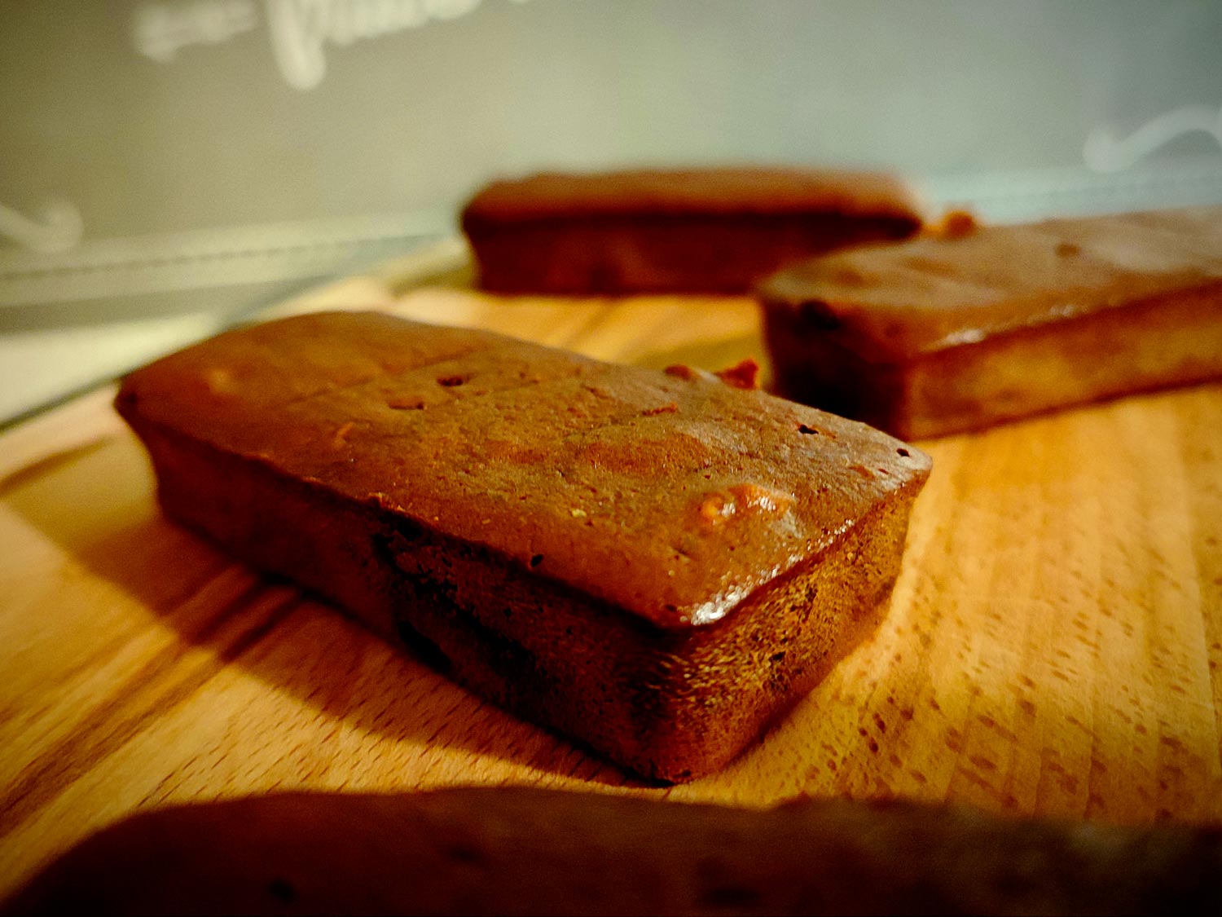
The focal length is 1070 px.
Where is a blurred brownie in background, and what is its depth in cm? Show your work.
Position in the image: (674, 227)
Opposite edges: (473, 241), (916, 208)
Size in the image = sqrt((916 - 473)^2 + (241 - 208)^2) = 444 px
Actual size: about 9.6 cm
Distance = focal length * actual size / size in the image = 1070 * 9.6 / 444 = 23.1 cm
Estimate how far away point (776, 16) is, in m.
0.269
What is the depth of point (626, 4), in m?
0.266
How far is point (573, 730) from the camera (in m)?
0.110
